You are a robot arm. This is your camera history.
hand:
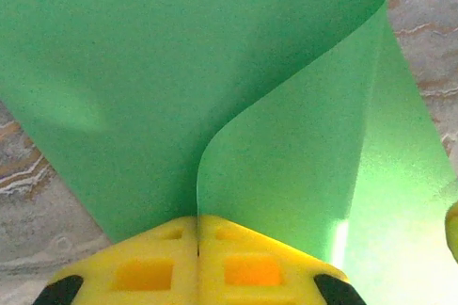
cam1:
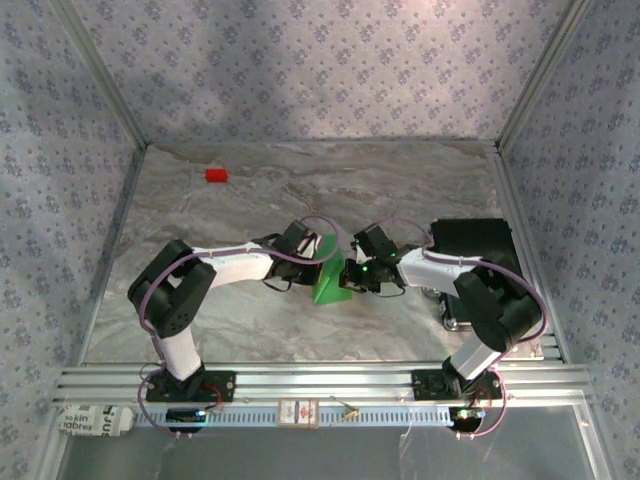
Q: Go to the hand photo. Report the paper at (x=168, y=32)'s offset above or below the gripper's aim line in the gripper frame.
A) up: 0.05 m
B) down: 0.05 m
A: A
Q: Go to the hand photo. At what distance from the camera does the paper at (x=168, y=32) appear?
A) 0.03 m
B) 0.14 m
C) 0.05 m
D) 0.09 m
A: D
